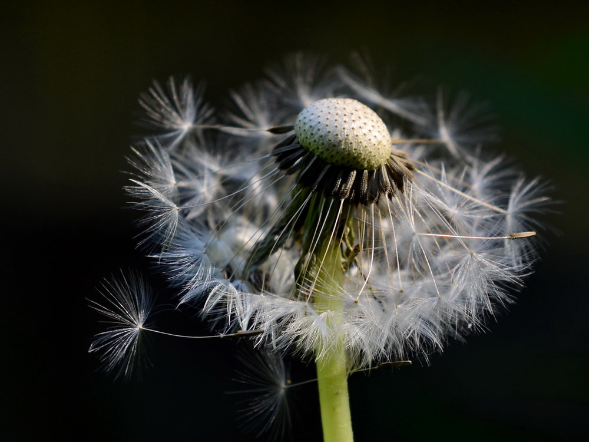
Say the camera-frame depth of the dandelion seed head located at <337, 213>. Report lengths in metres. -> 0.087 m
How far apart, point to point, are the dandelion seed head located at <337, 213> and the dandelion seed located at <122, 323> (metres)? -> 0.023 m
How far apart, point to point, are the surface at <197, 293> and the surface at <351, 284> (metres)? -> 0.015 m
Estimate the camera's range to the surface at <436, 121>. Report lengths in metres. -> 0.117 m
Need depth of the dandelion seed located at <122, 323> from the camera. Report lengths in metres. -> 0.085 m
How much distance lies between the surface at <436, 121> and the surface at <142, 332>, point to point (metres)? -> 0.051 m
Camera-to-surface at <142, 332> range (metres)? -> 0.085 m
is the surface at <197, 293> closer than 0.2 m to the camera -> yes
